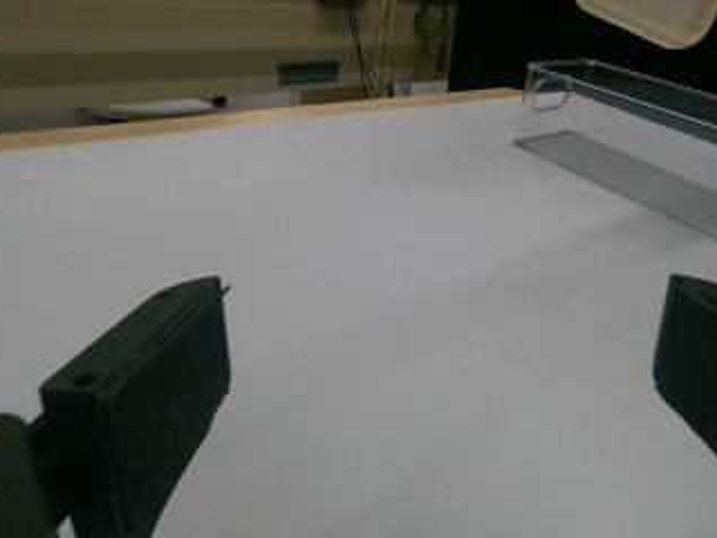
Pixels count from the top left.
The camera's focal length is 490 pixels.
**Question:** Estimate the true distance between the spot at pixel column 276, row 444 and the tray at column 684, row 169. Give it in centimeters.
**Answer:** The 3D distance between the spot at pixel column 276, row 444 and the tray at column 684, row 169 comes to 37.2 cm.

**Question:** How far does the camera sit from the spot at pixel column 119, row 149 in centimeters?
**Answer:** From the viewpoint of this photo, the spot at pixel column 119, row 149 is 38.3 cm away.

**Question:** Is the spot at pixel column 122, row 373 farther from the camera than the tray at column 684, row 169, or is it the other way around?
**Answer:** Of the spot at pixel column 122, row 373 and the tray at column 684, row 169, the more remote from the camera is the tray at column 684, row 169.

**Question:** What is the depth value of the spot at pixel column 321, row 364 in centimeters?
**Answer:** The camera sees the spot at pixel column 321, row 364 at a depth of 21.3 cm.

**Question:** Next: the spot at pixel column 615, row 350 or the spot at pixel column 276, row 444, which is closer to the camera?
**Answer:** Of the spot at pixel column 615, row 350 and the spot at pixel column 276, row 444, the lower depth value goes to the spot at pixel column 276, row 444.

**Question:** Which is the more faraway one, the spot at pixel column 420, row 330 or the spot at pixel column 218, row 471?
**Answer:** From the camera's viewpoint, the farther of the spot at pixel column 420, row 330 and the spot at pixel column 218, row 471 is the spot at pixel column 420, row 330.

**Question:** Can you measure the spot at pixel column 122, row 373 to the spot at pixel column 119, row 149 in centimeters?
**Answer:** The real-world distance between the spot at pixel column 122, row 373 and the spot at pixel column 119, row 149 is approximately 36.8 cm.

**Question:** Straight-line distance, the spot at pixel column 420, row 330 to the spot at pixel column 615, row 350 in centimeters?
**Answer:** The vector from the spot at pixel column 420, row 330 to the spot at pixel column 615, row 350 has a length of 9.6 cm.

